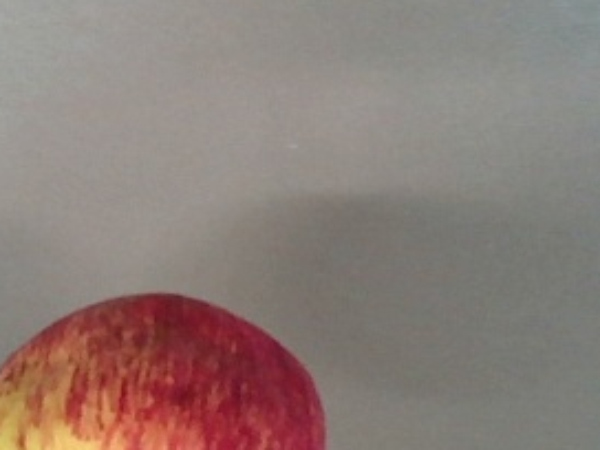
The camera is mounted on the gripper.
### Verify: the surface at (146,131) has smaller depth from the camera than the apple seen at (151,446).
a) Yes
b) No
b

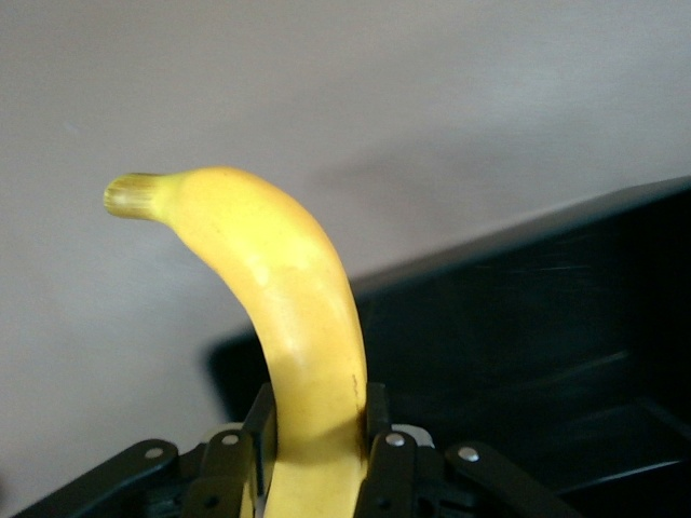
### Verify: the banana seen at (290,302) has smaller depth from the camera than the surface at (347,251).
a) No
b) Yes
b

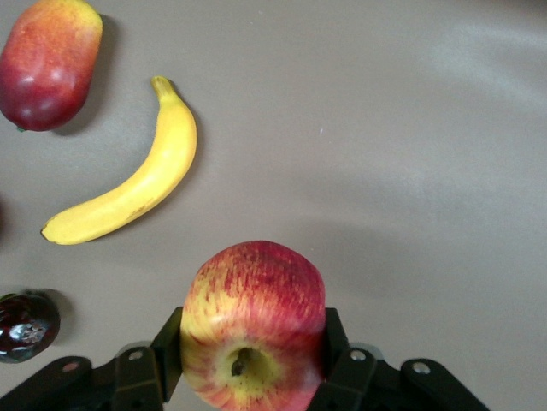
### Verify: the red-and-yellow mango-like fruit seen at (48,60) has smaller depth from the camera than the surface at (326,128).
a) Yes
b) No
a

